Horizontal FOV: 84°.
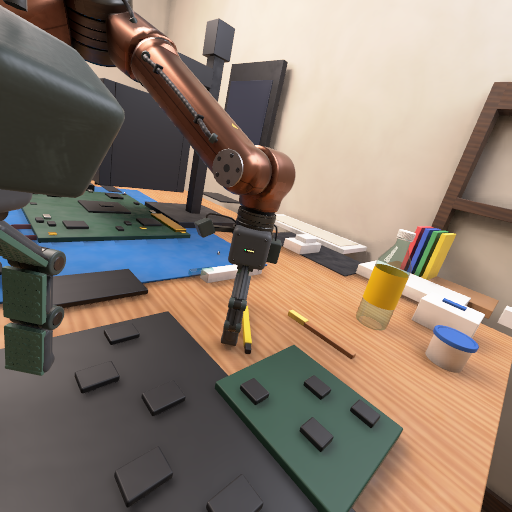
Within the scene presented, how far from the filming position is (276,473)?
27.2cm

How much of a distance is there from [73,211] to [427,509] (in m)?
1.000

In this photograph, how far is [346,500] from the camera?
10.00 inches

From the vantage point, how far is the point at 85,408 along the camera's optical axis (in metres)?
0.291

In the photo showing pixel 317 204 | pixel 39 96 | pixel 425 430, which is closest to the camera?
pixel 39 96

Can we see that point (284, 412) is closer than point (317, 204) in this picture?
Yes

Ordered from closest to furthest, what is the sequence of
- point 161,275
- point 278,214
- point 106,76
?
point 161,275 < point 278,214 < point 106,76

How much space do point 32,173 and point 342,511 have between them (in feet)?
1.075

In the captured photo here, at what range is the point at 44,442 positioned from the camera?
252 millimetres

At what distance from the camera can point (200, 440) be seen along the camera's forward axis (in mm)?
286

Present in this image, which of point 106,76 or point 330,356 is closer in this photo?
point 330,356

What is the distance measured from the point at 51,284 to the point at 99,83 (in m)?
0.166

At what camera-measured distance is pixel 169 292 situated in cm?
57.1

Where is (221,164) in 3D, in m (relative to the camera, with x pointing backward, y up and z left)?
(-0.356, 0.116, 0.044)

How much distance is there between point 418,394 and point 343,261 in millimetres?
639

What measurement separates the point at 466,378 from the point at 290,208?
1.224 metres

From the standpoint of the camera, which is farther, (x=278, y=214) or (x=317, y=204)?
(x=278, y=214)

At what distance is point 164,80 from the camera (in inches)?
15.03

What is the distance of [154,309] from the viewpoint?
0.504 metres

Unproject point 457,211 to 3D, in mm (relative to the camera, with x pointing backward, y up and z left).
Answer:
(-1064, 168, -762)

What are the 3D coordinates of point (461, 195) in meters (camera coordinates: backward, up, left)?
(-1.038, 0.223, -0.758)

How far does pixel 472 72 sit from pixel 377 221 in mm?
609

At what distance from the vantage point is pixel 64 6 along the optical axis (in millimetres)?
390
